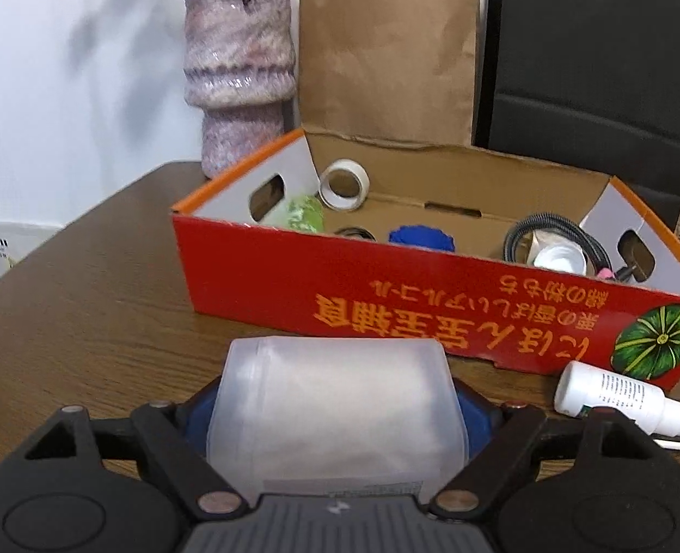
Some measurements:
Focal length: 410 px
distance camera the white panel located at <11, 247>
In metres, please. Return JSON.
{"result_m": 0.794}
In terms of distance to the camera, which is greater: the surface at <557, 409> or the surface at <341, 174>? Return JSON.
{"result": "surface at <341, 174>"}
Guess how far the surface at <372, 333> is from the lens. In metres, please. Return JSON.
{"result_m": 0.224}
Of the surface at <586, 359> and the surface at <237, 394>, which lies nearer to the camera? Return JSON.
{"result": "surface at <237, 394>"}
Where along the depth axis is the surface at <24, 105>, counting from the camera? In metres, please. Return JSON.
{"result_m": 0.586}
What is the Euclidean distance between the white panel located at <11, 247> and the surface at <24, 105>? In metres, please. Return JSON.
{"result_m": 0.401}
